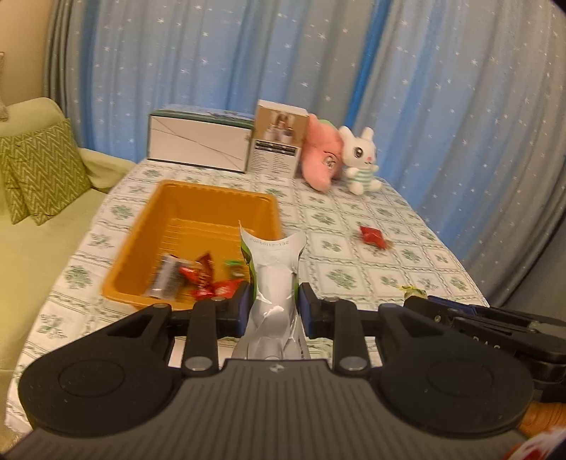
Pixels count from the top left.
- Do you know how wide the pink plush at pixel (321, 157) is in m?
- 0.110 m
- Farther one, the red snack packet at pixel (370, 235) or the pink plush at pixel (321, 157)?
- The pink plush
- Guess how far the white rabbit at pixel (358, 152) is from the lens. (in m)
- 0.670 m
